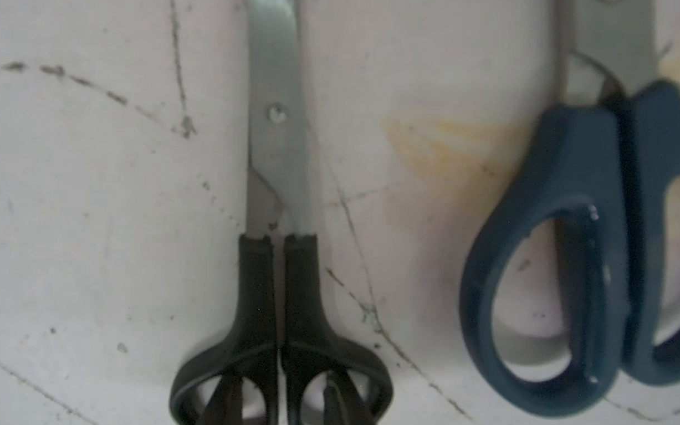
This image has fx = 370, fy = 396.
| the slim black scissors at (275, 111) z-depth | 6.9 cm |
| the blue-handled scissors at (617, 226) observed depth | 8.4 cm |
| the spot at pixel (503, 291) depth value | 9.9 cm |
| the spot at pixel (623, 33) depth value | 7.5 cm |
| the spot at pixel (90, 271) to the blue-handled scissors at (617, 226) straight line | 10.9 cm |
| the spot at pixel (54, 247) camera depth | 7.2 cm |
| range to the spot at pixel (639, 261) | 8.9 cm |
